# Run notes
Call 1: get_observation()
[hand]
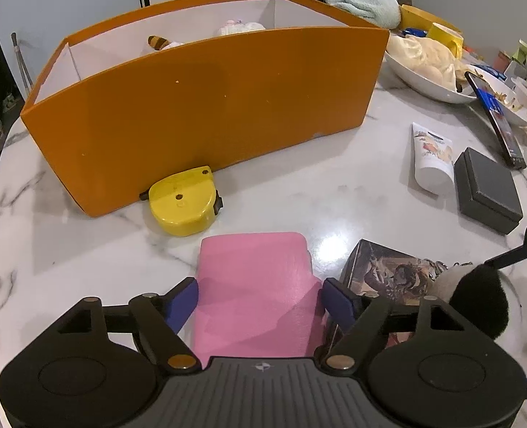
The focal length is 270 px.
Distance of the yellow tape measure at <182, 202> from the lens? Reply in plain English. 19.1 centimetres.
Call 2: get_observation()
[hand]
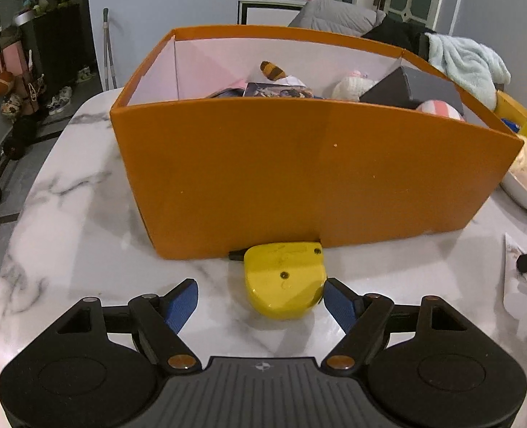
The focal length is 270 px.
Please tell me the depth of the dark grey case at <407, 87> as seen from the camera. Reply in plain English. Close to 16.6 centimetres.
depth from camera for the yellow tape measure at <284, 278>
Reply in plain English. It's about 16.3 centimetres away.
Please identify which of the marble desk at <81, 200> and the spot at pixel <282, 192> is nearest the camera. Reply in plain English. The spot at pixel <282, 192>, by the look of it.
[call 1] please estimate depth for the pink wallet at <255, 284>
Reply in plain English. Approximately 14.6 centimetres.
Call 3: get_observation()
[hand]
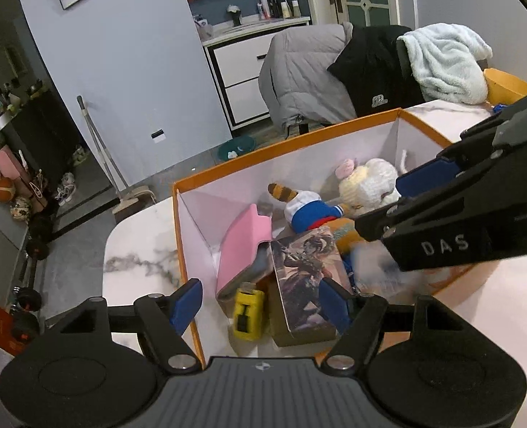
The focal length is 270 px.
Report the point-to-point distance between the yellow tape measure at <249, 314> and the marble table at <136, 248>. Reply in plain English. 25.1 centimetres or so.
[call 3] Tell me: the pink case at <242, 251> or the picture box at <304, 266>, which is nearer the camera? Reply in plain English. The picture box.
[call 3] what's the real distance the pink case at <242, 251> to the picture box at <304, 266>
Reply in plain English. It comes to 7.5 centimetres.
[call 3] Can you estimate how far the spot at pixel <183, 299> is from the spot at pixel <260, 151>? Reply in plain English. Just about 20.4 centimetres.
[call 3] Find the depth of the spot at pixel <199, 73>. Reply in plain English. Estimated at 150.7 centimetres.
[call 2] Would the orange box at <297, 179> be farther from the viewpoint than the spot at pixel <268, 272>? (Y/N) N.
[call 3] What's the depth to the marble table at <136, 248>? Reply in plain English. Roughly 39.0 centimetres from the viewpoint.
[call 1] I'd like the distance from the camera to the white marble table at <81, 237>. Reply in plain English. I'd say 19.4 centimetres.
